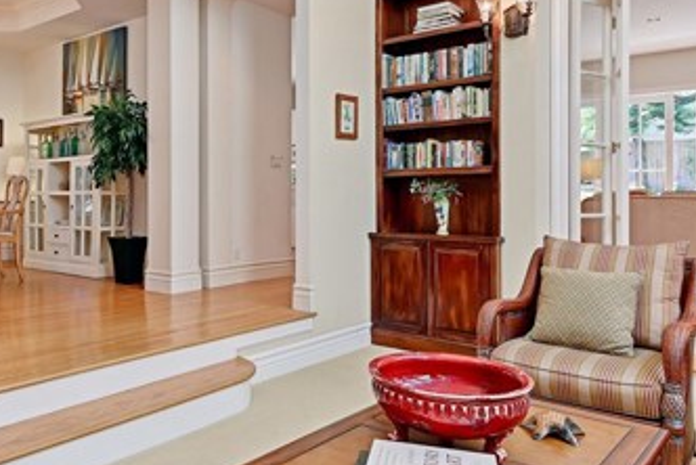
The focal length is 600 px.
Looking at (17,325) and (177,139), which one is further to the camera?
(177,139)

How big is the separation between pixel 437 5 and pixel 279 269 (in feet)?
10.1

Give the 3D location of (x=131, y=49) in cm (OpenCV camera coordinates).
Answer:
(-232, -196, 604)

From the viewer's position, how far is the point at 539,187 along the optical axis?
4.19m

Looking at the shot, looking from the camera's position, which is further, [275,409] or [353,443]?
[275,409]

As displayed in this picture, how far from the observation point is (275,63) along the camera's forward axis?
19.9 feet

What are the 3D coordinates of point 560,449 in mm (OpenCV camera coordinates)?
(540, 561, 1749)

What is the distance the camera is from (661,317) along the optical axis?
114 inches

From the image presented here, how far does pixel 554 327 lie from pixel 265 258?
3.67 m

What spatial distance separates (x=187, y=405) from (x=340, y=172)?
209 cm

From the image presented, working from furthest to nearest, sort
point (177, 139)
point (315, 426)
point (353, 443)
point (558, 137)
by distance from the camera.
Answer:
point (177, 139)
point (558, 137)
point (315, 426)
point (353, 443)

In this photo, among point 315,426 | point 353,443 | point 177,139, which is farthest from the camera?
point 177,139

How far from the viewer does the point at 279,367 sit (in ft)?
13.1

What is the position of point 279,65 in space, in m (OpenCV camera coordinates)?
(-0.72, -1.73, 6.11)

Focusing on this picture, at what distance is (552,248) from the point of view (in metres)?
3.20

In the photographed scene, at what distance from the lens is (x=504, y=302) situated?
3038 millimetres

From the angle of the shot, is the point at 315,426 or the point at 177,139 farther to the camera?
the point at 177,139

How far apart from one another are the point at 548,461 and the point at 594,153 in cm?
304

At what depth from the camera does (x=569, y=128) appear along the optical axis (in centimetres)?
424

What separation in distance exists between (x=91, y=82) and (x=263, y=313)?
13.0 feet

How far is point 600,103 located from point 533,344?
6.90ft

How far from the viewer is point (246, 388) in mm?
3458

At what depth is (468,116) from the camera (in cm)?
438
